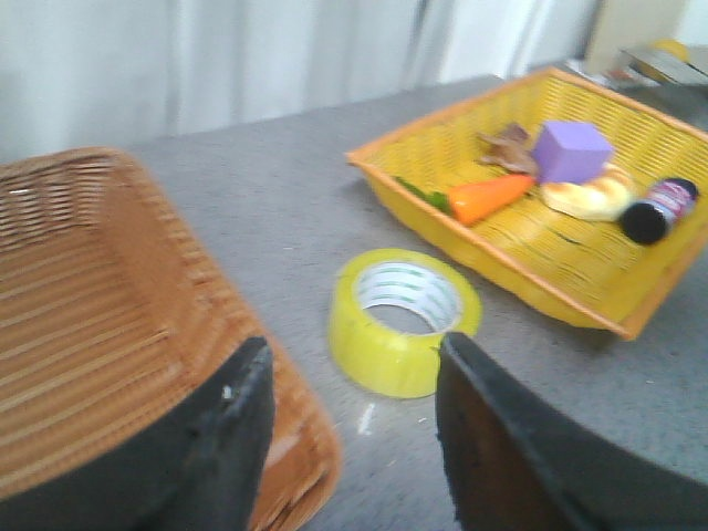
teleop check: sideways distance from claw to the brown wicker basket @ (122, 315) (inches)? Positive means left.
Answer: 6.4
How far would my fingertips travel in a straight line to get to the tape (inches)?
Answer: 10.4
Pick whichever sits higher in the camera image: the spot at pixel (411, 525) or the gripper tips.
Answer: the gripper tips
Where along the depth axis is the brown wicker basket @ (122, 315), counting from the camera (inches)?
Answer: 15.5
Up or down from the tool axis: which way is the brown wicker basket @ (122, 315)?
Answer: down
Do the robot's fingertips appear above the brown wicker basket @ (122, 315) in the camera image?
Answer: no
